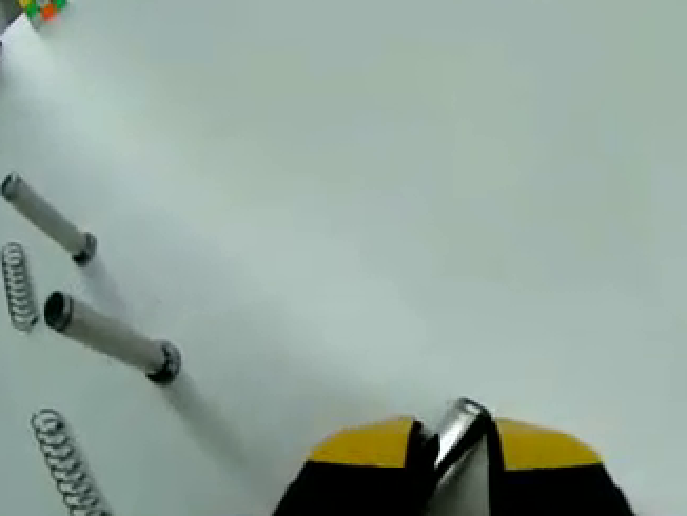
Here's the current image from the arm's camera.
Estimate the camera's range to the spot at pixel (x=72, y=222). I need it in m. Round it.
It's 0.21 m away.

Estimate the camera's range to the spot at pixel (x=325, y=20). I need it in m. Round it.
It's 0.23 m away.

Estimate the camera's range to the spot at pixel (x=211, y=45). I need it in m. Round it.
It's 0.25 m away.

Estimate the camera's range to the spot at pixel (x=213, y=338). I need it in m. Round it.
It's 0.16 m away.

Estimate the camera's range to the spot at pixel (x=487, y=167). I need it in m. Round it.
It's 0.16 m away.

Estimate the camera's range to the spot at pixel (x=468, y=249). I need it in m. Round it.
It's 0.15 m away.

